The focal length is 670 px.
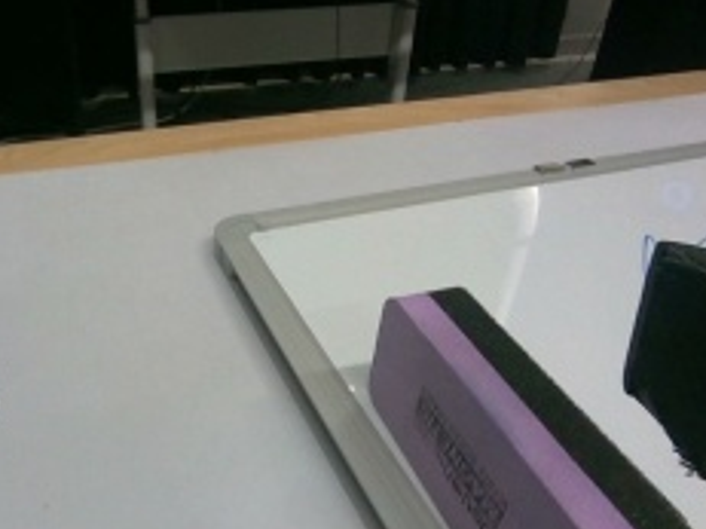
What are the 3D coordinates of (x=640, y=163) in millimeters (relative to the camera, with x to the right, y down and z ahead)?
(186, -67, 469)

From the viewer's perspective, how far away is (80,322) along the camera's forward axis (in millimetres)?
289

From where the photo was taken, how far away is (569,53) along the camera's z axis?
9.324ft

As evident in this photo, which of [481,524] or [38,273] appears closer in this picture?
[481,524]

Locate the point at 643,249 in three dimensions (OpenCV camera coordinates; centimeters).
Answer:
(15.1, -0.9, 37.9)

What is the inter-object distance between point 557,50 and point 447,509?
2.863 m

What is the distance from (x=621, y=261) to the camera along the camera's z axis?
36.7cm

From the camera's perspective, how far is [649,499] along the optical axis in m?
0.174

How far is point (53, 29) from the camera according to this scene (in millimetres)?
1629

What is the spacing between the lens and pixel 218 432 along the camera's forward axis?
24.8 centimetres

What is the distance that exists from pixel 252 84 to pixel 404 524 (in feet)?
6.984

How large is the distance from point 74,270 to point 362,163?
0.208 meters

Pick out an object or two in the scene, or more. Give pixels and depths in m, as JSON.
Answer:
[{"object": "eraser", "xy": [496, 460], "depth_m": 0.192}]

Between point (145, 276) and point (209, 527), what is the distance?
14.4 cm

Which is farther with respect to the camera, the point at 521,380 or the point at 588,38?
the point at 588,38

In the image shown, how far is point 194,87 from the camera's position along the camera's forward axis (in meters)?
2.088

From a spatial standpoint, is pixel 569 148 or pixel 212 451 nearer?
pixel 212 451

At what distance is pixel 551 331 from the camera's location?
312mm
